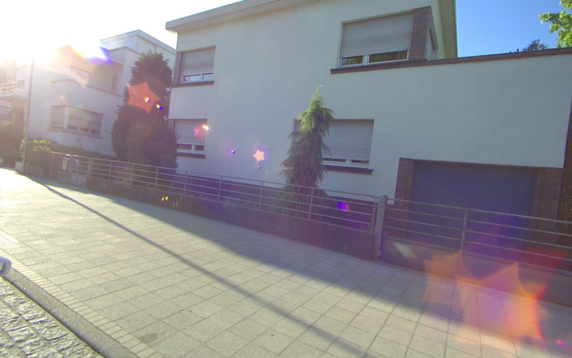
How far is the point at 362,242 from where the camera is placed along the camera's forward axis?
582cm

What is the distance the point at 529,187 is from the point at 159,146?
1129 cm

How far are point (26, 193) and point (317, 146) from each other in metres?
9.31

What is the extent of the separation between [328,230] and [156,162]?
25.0 ft

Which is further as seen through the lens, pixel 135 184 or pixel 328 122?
pixel 135 184

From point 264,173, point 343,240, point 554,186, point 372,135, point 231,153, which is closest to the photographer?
point 343,240

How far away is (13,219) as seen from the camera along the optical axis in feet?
19.9

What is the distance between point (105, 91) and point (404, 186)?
24.7 m

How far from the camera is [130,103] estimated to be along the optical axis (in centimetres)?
1814

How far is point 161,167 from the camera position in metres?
11.0

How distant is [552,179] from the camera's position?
6.69 m

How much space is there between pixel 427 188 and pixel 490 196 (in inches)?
57.6

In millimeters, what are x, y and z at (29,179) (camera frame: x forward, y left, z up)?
(13140, 11507, 336)

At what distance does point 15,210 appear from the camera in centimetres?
686

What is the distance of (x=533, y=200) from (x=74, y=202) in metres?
12.3

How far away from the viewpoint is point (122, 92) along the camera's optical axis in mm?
22568

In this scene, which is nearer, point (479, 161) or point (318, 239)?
point (318, 239)

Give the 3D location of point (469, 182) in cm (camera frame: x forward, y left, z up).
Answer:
(777, -480, 12)

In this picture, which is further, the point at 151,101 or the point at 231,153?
the point at 151,101

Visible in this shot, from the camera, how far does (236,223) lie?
754 centimetres

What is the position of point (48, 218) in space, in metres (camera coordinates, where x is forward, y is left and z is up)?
(6.46, 5.25, -0.66)

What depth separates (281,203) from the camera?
27.7ft

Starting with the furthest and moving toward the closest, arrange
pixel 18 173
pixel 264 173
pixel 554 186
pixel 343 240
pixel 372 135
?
pixel 18 173 → pixel 264 173 → pixel 372 135 → pixel 554 186 → pixel 343 240
